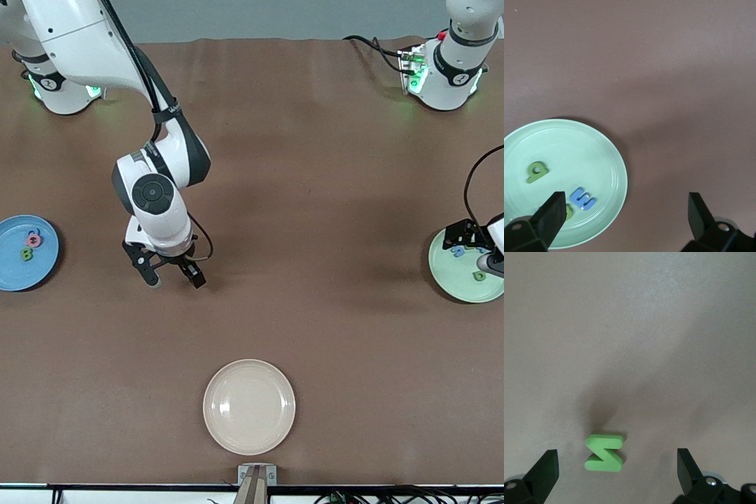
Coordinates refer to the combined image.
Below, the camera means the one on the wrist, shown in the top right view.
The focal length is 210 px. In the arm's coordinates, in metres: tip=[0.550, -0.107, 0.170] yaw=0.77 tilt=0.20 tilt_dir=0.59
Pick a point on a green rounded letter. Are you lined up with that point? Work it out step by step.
Green rounded letter: pixel (536, 172)
Where the gripper would land: (613, 154)
Offset right in the picture ~ -0.116 m
Offset up in the picture ~ -0.022 m
Picture right, in the arm's axes = (cos(yaw), sin(yaw)) = (cos(0.77), sin(0.77)) = (0.718, 0.696)
Picture up, in the arm's axes = (-sin(yaw), cos(yaw)) = (-0.696, 0.718)
Move = offset right * picture right + offset up * picture up = -0.116 * (0.718, 0.696) + (-0.022) * (-0.696, 0.718) = (-0.068, -0.097) m
New position = tip + move = (0.550, -0.107) + (-0.068, -0.097) = (0.482, -0.204) m
Distance to move = sqrt((-0.068)**2 + (-0.097)**2) = 0.118 m
Lined up (within 0.02 m)? 0.118 >= 0.02, so no
